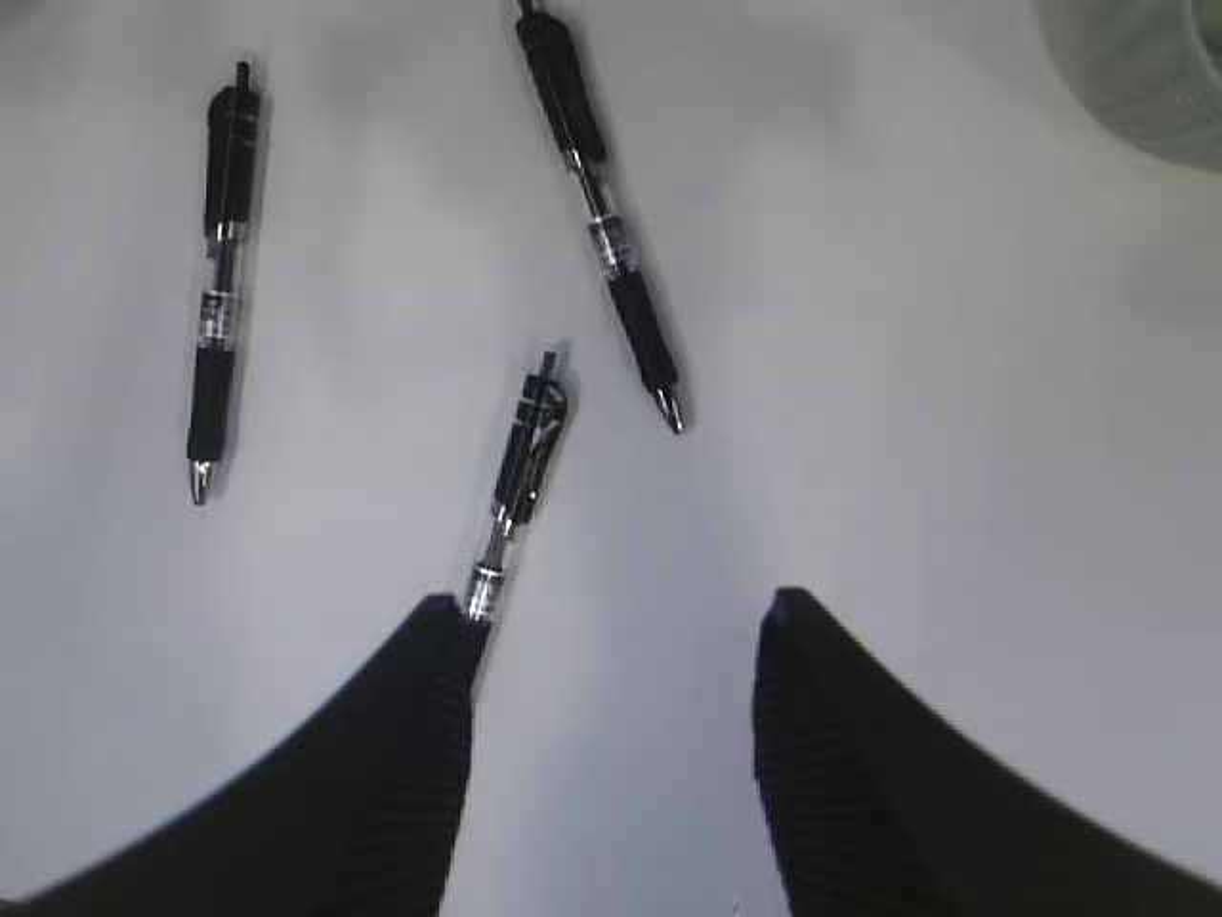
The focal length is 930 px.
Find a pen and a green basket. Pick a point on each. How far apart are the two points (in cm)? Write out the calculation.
Pen: at (235, 106), depth ≈ 30.6 cm
Green basket: at (1138, 58), depth ≈ 23.0 cm
Difference across the image ≈ 25.1 cm
Depth difference = 30.6 - 23.0 = 7.6 cm
Distance = √(difference across the image² + depth difference²) = √(25.1² + 7.6²) = 26.2 cm
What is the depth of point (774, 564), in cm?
30.9
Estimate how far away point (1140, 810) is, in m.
0.303
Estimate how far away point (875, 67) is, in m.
0.291
